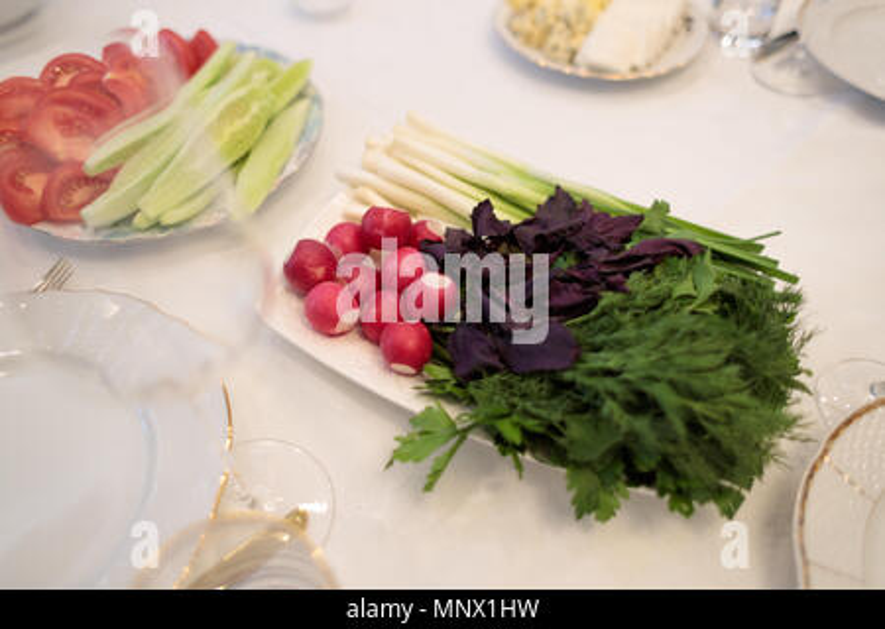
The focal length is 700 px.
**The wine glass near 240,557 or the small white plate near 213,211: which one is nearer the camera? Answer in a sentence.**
Of the wine glass near 240,557 and the small white plate near 213,211, the lower depth value goes to the wine glass.

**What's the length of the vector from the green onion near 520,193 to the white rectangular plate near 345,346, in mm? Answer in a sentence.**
The direct distance between the green onion near 520,193 and the white rectangular plate near 345,346 works out to 147 millimeters.

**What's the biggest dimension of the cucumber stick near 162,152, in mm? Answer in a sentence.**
Judging from the image, the cucumber stick near 162,152 is about 144 millimeters long.

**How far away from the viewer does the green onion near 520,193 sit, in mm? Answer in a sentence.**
Relative to the camera, the green onion near 520,193 sits at a depth of 433 millimeters.

